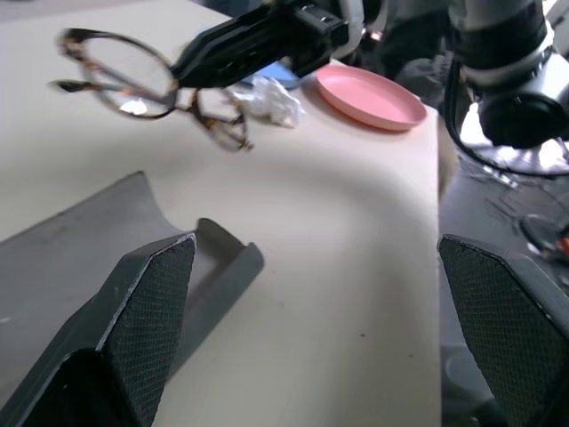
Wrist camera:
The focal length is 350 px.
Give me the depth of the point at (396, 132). about 52.8 centimetres
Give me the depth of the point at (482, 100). about 29.5 centimetres
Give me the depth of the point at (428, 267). about 31.7 centimetres
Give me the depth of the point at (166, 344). about 7.9 centimetres
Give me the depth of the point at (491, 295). about 7.6 centimetres
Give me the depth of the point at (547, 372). about 6.1 centimetres
